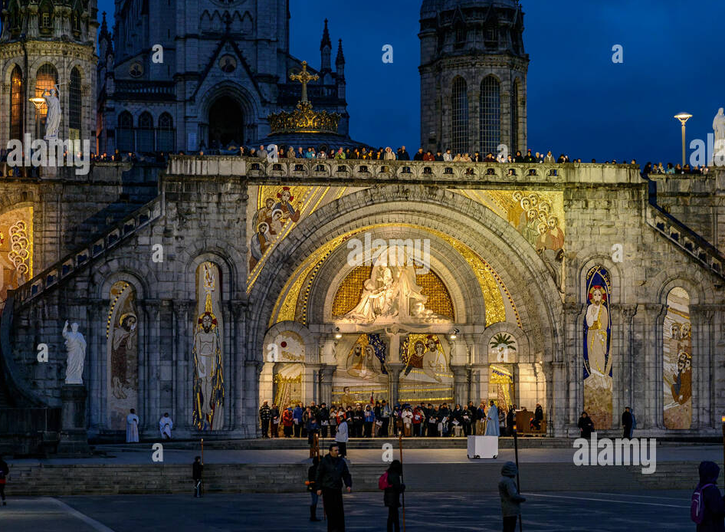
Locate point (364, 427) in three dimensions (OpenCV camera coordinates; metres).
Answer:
(0.07, 5.73, 53.86)

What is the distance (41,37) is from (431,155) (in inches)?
624

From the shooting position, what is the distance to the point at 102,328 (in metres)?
52.4

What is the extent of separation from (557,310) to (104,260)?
16.2 meters

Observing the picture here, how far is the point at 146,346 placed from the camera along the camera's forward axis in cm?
5288

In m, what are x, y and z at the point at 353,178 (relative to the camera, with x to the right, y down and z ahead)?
(-0.31, -3.13, 54.23)

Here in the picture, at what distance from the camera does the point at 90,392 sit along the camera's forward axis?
52544 millimetres

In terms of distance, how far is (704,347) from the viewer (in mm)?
54911

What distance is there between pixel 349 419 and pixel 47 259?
1238 cm

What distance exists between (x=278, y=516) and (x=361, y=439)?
2027 centimetres

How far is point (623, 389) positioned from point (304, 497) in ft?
65.7

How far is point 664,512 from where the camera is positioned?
32.1 metres

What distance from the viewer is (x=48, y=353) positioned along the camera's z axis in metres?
51.1

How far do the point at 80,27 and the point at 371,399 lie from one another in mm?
18554

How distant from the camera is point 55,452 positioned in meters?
43.7

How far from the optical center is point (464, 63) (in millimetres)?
62202

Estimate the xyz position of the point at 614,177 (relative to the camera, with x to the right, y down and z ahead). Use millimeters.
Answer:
(9175, -3227, 55253)

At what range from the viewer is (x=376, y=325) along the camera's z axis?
56.3 meters
